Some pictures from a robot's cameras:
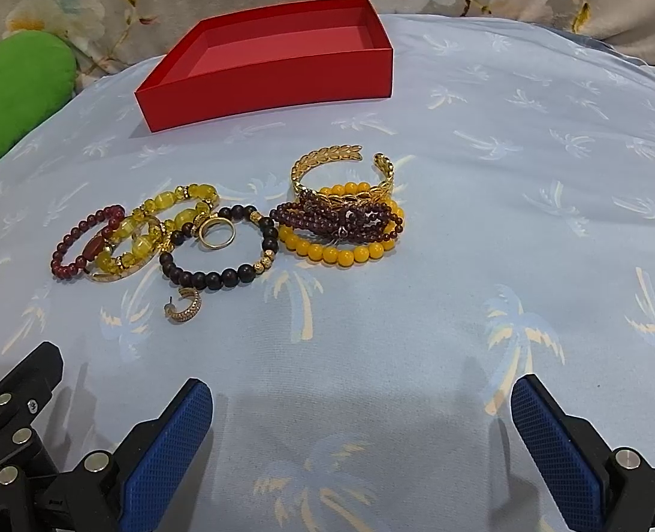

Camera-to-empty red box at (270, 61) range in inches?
~11.0 in.

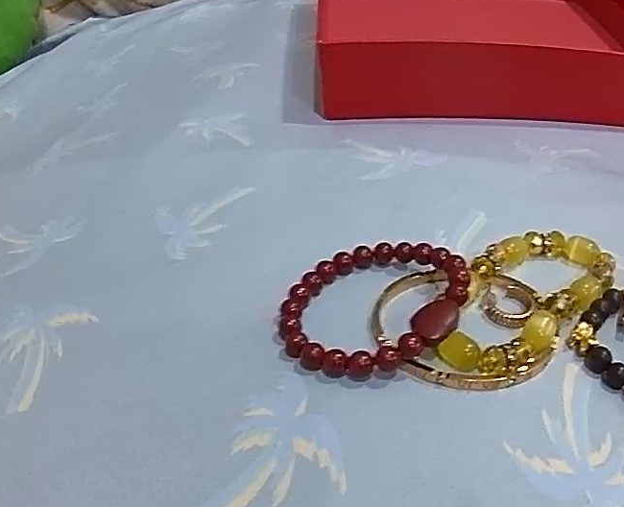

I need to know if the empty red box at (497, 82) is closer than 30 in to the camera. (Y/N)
Y.

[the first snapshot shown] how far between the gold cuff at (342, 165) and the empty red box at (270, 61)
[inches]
~5.2 in.

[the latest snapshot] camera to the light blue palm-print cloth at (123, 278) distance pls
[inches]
~8.7 in.

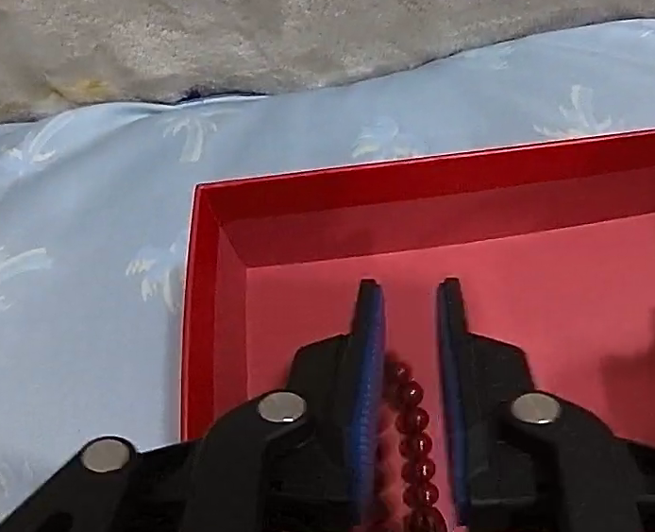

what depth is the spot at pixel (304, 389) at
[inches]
~3.7 in.

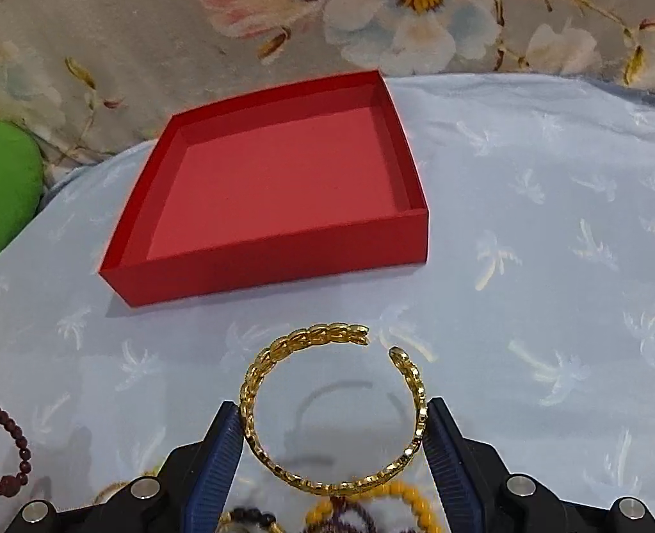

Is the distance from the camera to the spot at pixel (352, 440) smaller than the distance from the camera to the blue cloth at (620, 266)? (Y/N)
Y.

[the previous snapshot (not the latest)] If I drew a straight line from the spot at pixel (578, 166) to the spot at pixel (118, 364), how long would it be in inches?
~6.6 in.

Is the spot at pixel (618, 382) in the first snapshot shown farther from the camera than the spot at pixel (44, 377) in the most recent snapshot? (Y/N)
N.

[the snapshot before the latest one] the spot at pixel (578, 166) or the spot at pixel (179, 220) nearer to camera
The spot at pixel (578, 166).

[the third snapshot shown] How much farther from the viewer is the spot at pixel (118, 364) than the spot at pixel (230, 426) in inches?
~4.7 in.

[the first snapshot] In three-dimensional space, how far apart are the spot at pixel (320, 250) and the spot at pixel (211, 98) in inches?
~8.7 in.

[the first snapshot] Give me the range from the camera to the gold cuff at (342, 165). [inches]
~9.1 in.

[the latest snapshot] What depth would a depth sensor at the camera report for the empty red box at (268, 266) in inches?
~10.5 in.

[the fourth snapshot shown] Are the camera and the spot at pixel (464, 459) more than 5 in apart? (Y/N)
N.

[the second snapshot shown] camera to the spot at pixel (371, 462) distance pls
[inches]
~5.9 in.

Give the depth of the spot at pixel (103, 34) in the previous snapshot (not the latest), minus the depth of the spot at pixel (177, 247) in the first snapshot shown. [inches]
2.2 in.

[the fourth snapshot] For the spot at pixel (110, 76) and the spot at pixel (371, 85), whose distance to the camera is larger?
The spot at pixel (110, 76).

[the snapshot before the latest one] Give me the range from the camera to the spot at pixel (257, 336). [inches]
~7.5 in.

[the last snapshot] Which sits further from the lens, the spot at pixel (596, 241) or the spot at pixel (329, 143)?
The spot at pixel (329, 143).

